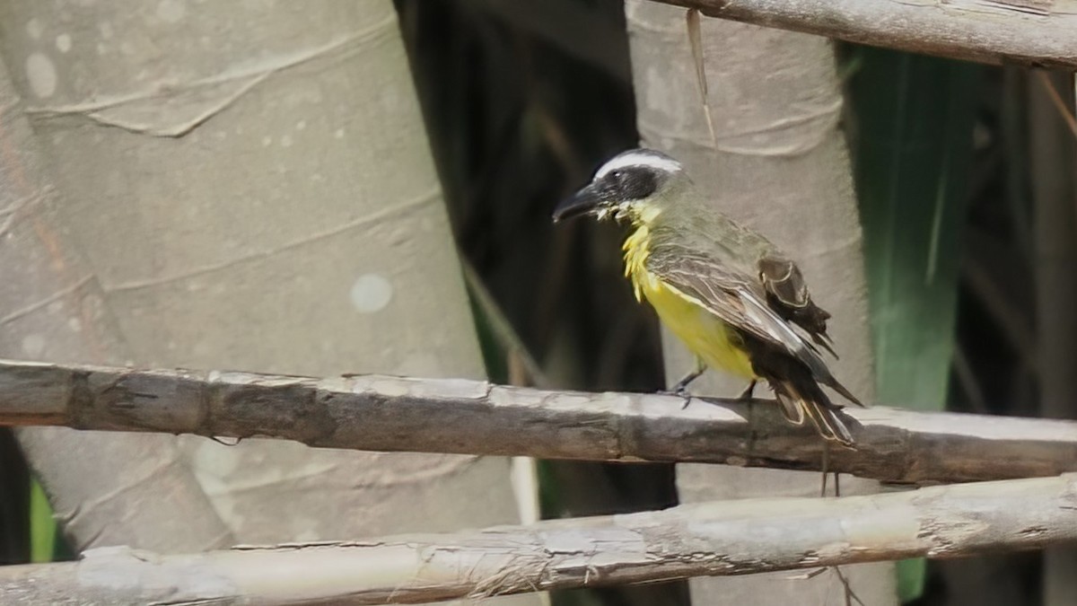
Prompt: Before the grasp: does the bird fit within a 0.03 m grip aperture? Write 1 for yes and 0 for no.
Response: 0

Prompt: Depth estimate for the bird, please. Roughly is fine.
Response: 1.04 m

Prompt: Let's figure out how wide the green leaf at (912,219) is. Roughly is fine.
Response: 0.06 m

Prompt: How much distance lies between the bird at (716,285) and the green leaf at (912,219), point to point? Roughly is fine.
Response: 0.26 m

